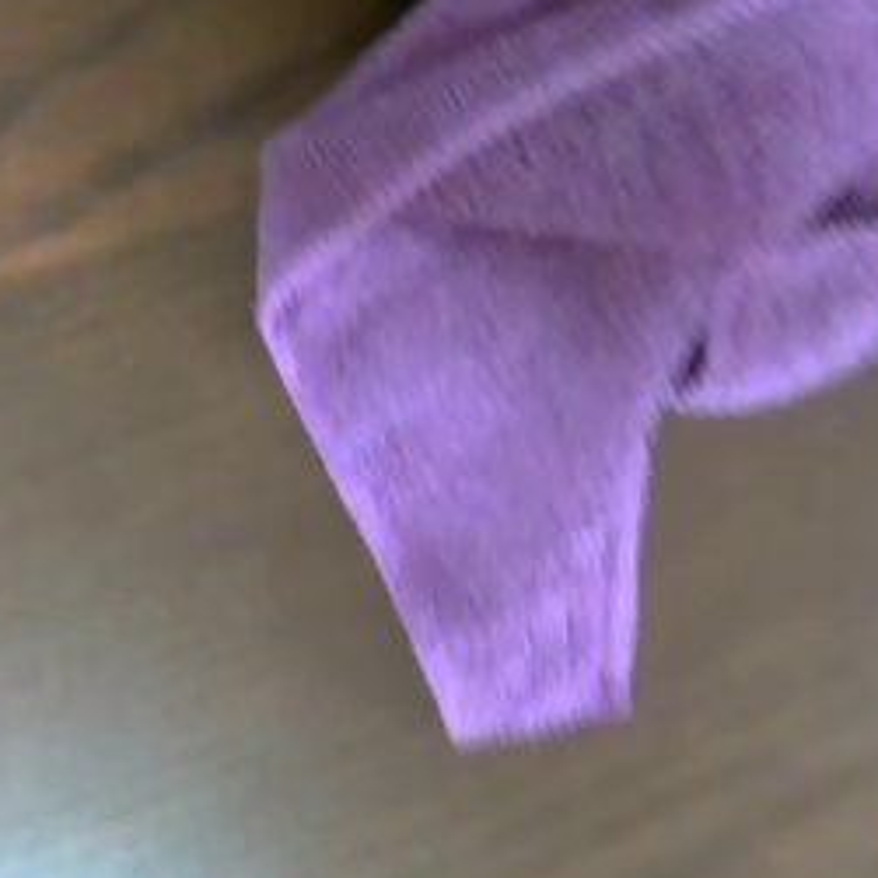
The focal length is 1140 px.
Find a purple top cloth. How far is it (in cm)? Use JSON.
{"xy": [610, 225], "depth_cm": 19.9}
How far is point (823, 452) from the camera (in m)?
0.240
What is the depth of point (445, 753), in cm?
23.6
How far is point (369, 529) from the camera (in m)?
0.222
